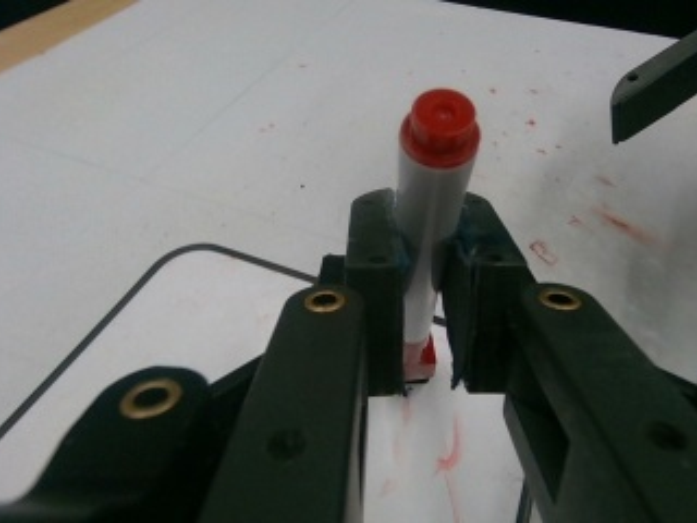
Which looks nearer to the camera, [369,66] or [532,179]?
[532,179]

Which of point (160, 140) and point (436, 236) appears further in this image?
point (160, 140)

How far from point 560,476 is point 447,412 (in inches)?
3.49

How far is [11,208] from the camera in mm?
234

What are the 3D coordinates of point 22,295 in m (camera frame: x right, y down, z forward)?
(-0.129, 0.013, 0.200)

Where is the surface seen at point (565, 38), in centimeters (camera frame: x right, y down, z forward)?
(16.4, -16.9, 34.1)

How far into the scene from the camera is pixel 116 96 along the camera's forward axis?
29.8 cm

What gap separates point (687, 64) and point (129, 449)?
18.0cm

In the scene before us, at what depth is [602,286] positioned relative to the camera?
0.19 meters

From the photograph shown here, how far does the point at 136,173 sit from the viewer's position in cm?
24.9

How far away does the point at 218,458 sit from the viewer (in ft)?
0.22

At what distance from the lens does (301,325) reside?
72 mm

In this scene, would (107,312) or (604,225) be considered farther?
(604,225)

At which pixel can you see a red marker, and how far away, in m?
(432, 205), 0.086 m

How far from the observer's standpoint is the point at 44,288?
0.20 meters

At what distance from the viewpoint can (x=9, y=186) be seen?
9.66 inches

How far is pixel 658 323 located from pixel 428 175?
0.15m

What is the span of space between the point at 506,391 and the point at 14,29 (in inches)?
17.96
